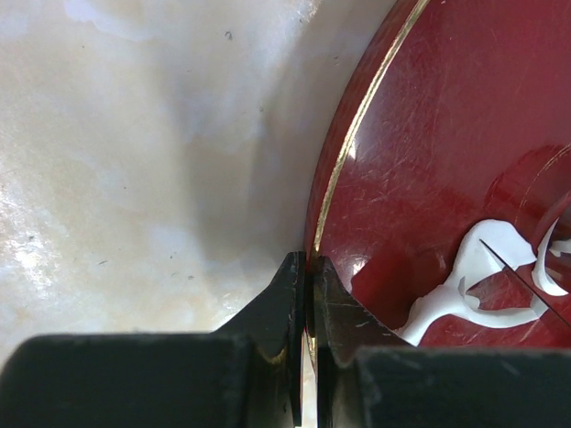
Tell me how far into the scene the spot at x=438, y=330 sits, measured from the camera. Use cm. A rough figure will do.
Answer:
19 cm
What depth would a depth sensor at the camera report for the spot at x=481, y=92? Use cm. A rough figure will do.
Answer:
14 cm
distance from camera to the spot at x=42, y=58? Use cm. A rough figure will do.
Answer:
10 cm
By what amount is the spot at x=270, y=224 deeper than the spot at x=214, y=406? Use cm. A rough figure will do.
Answer:
11 cm
Find the depth of the spot at x=41, y=244. Use cm. A rough figure will do.
Answer:
12 cm
